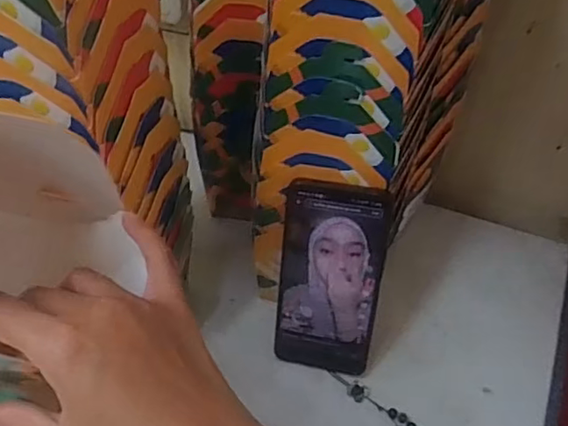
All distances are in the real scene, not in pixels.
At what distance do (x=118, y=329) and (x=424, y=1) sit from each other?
0.26 meters

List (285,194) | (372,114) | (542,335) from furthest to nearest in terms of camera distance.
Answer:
1. (542,335)
2. (285,194)
3. (372,114)

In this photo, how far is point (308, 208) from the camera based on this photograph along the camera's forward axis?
45.3 centimetres

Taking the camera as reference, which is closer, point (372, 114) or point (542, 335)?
point (372, 114)

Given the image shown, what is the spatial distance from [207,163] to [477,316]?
0.29 metres

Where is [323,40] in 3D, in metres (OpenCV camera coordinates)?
(0.025, -0.110, 0.387)

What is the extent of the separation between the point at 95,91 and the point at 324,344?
28.3 centimetres

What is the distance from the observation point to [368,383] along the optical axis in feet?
1.67

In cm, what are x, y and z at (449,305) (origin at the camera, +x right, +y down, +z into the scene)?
(15.4, 8.7, 58.4)

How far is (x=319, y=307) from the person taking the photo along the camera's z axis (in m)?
0.49

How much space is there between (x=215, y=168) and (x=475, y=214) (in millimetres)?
313

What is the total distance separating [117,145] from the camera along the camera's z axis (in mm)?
371

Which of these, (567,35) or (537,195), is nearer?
(567,35)

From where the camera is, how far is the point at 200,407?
22.1 centimetres

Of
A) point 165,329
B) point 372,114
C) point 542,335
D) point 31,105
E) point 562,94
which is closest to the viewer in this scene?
point 165,329

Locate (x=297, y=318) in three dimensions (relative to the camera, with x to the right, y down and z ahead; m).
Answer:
(0.010, 0.087, 0.498)

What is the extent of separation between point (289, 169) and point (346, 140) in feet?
0.16

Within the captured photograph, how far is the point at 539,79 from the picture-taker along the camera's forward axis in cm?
63.2

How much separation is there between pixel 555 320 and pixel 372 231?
0.23m

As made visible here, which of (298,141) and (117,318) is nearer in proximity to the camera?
(117,318)

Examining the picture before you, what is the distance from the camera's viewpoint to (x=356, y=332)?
0.49 metres

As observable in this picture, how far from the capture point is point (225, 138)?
0.57 metres

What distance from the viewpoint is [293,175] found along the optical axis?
0.45 m
